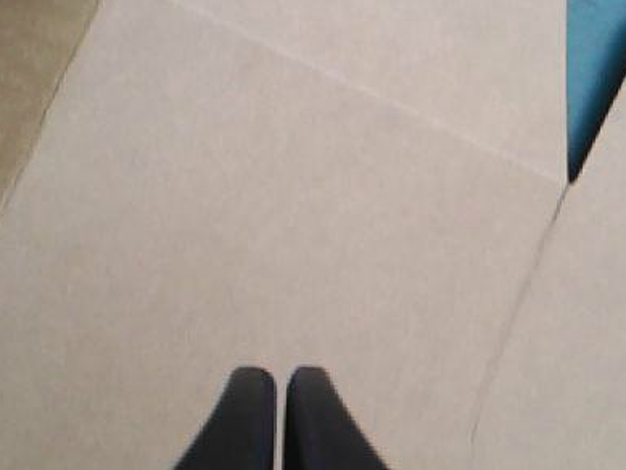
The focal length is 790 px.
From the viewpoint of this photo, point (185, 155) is 11 in away.
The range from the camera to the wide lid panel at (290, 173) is 11 in.
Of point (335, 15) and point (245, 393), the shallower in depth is point (245, 393).
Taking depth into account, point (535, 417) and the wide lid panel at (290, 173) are 5 in apart.
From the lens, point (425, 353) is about 12 in away.
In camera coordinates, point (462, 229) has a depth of 12 in.
